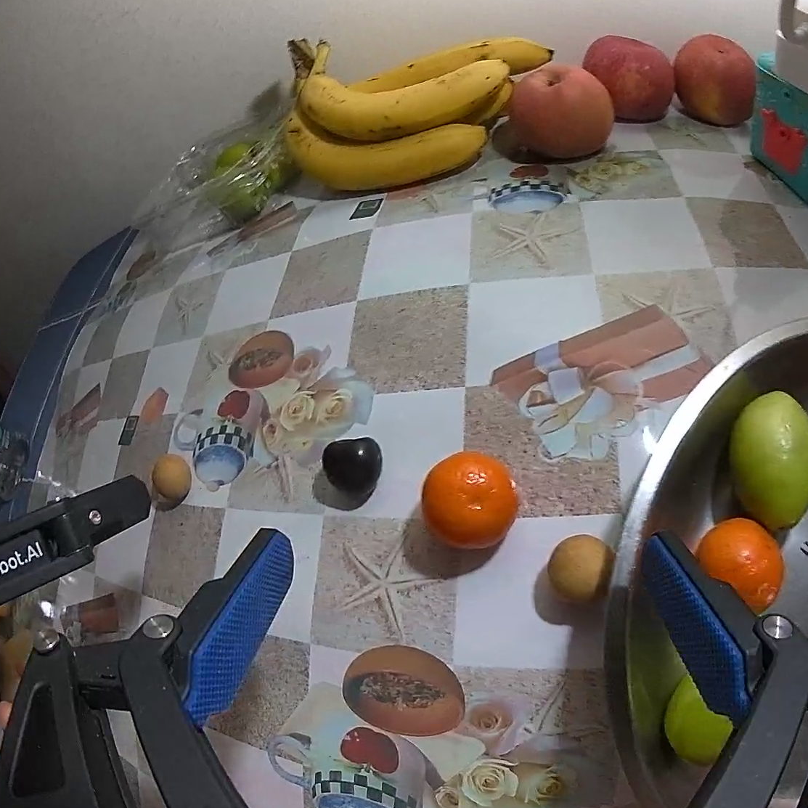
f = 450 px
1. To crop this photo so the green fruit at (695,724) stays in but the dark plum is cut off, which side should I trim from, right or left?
Left
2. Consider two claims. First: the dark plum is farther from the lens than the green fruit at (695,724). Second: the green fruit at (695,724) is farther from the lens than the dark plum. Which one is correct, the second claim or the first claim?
The first claim
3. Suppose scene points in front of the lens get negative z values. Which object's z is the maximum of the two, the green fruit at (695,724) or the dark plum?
The green fruit
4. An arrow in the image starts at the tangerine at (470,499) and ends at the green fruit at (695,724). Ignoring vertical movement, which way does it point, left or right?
Right
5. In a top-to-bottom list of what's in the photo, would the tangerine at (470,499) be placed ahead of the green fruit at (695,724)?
Yes
